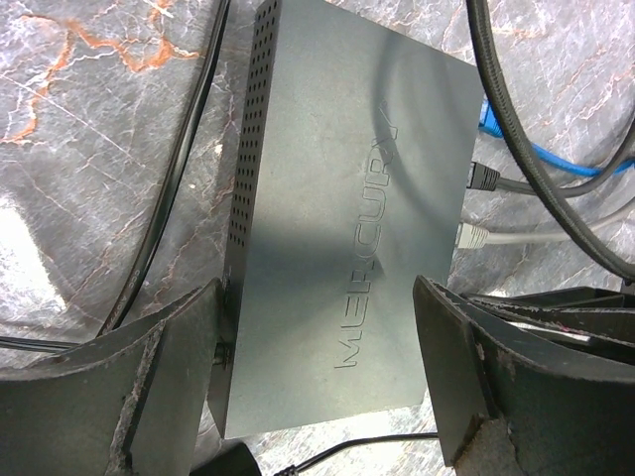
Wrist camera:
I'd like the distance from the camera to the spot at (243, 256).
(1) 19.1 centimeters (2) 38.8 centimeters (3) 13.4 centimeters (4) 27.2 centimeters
3
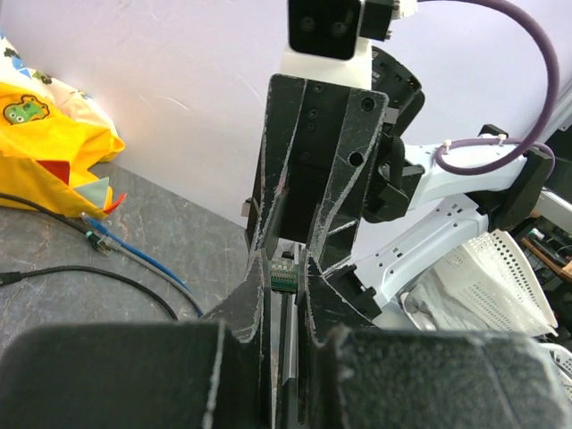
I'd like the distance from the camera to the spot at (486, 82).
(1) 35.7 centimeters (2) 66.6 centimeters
2
